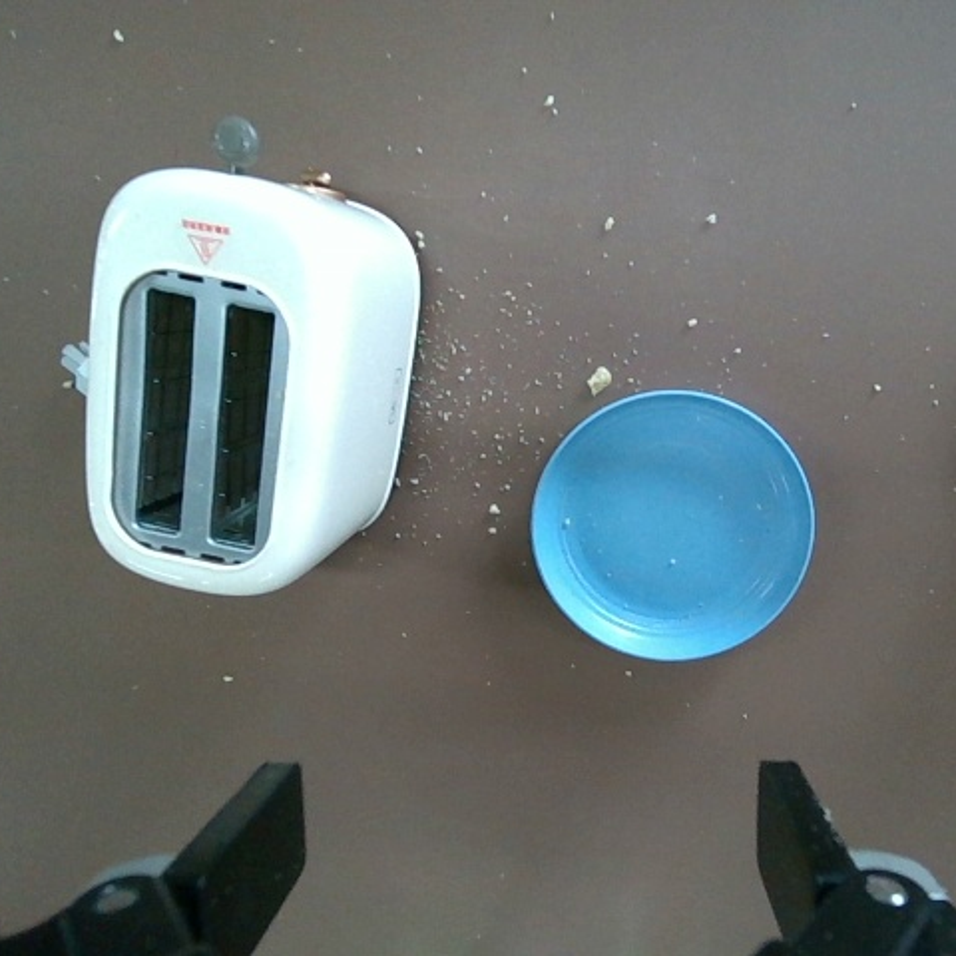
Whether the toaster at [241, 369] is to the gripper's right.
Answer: No.
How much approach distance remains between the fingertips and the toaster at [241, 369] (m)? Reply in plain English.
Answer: To be level with the toaster at [241, 369], the gripper must still advance 0.253 metres.
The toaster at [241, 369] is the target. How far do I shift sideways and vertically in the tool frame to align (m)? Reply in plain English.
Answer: In the gripper frame, pointing the fingers straight at the toaster at [241, 369] calls for a shift of 0.171 metres left and 0.103 metres up.
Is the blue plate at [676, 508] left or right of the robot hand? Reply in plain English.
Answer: To grasp the blue plate at [676, 508], the jaws have to slide right.
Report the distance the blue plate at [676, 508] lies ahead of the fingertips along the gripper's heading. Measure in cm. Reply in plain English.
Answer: Counting only the direction the gripper points, the blue plate at [676, 508] is ahead of the jaw tips by 39.5 centimetres.
